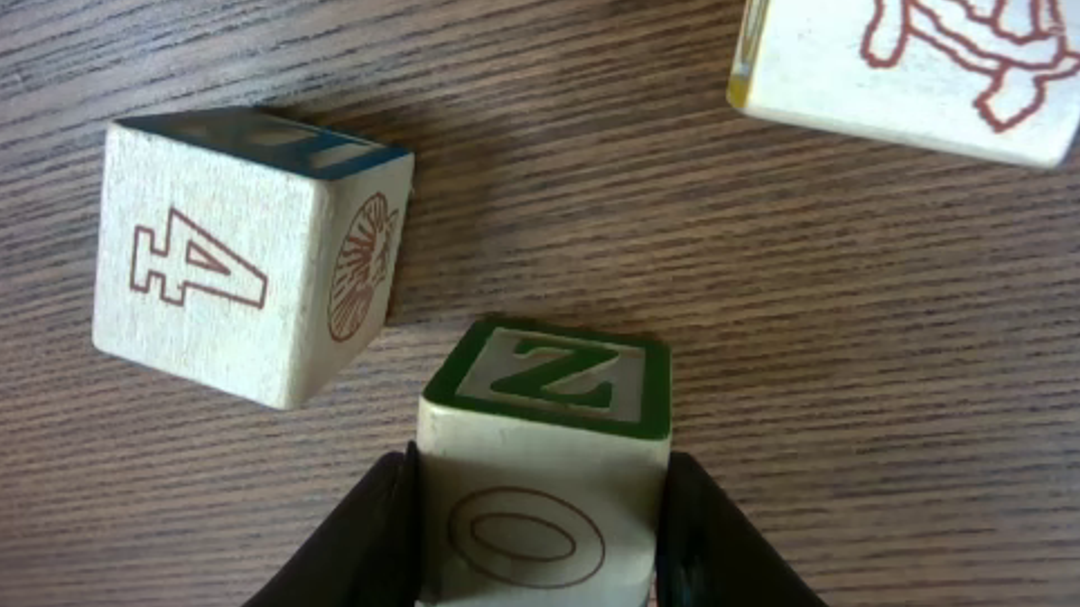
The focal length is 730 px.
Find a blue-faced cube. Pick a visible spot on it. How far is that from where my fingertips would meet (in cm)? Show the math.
Where the fingertips would meet: pixel (538, 488), depth ≈ 9.5 cm
Blue-faced cube: pixel (256, 200), depth ≈ 8.3 cm
Ahead = object depth - fingertip depth = 8.3 - 9.5 = -1.2 cm
Right of the fingertips ≈ -3.2 cm
Down from the fingertips ≈ -3.7 cm
Total distance = √(ahead² + right² + down²) = √((-1.2)² + (-3.2)² + (-3.7)²) = 5.0 cm
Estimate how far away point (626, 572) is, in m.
0.08
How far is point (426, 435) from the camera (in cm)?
8.5
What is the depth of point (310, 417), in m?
0.12
